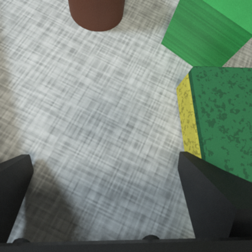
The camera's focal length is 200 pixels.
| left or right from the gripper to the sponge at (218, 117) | right |
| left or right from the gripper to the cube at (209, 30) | right |
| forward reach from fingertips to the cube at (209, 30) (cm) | 4 |
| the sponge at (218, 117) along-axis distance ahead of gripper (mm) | 6 |
